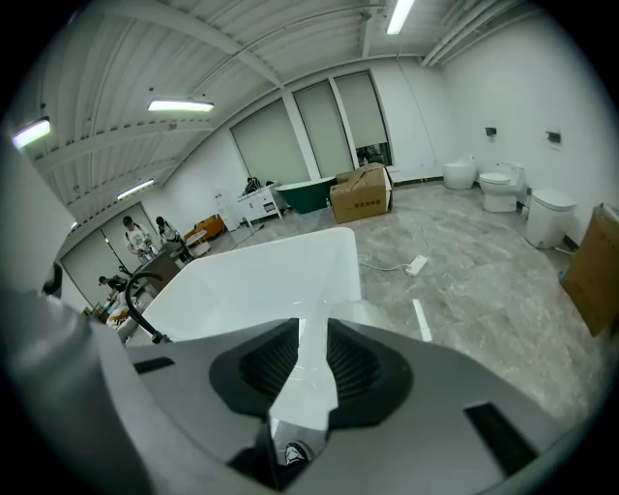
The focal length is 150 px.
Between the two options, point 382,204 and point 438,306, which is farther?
point 382,204

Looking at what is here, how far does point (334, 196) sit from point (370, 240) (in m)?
0.79

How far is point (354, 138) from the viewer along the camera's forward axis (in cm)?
259.9

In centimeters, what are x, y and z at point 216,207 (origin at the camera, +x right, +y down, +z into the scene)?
(-291.2, -124.7, 379.0)

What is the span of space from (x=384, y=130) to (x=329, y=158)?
1333mm

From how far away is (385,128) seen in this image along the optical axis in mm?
2310

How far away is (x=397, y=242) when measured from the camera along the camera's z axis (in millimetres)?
1366

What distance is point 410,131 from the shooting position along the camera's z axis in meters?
2.15

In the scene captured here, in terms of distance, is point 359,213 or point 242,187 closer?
point 359,213

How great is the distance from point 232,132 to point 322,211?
3.17 m

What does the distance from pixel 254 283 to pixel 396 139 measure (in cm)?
349.5

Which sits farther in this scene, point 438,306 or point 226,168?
point 226,168

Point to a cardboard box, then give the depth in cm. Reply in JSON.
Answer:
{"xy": [362, 193], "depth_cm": 179.9}

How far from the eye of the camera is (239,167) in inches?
128.86

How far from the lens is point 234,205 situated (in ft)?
12.79

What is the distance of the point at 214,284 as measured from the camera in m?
1.15

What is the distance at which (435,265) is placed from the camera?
3.220ft

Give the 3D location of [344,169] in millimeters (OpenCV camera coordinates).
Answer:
(690, -1811, 3054)
